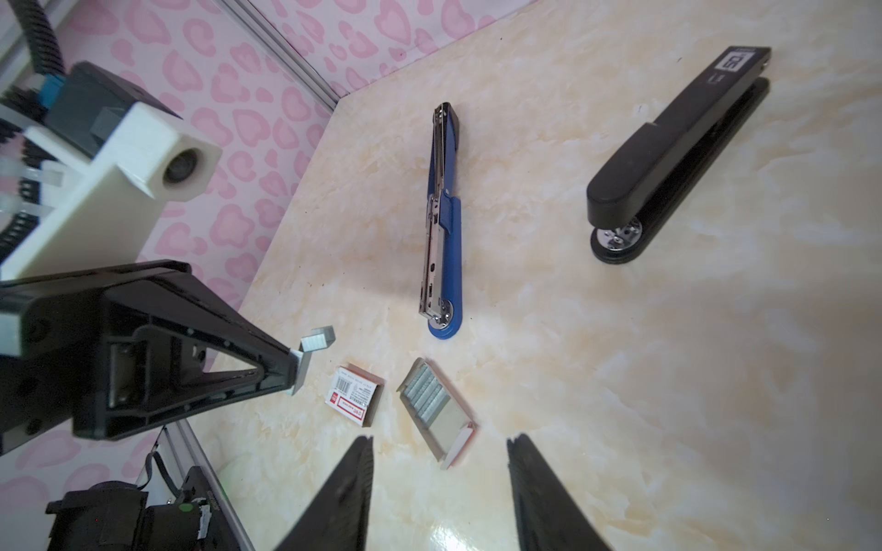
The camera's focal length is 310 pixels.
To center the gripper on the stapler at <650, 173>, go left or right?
Right.
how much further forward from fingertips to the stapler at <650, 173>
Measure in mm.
125 millimeters.
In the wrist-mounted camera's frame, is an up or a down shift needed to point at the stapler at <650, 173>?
Up.
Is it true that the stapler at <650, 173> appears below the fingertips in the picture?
No.
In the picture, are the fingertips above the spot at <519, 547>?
Yes.
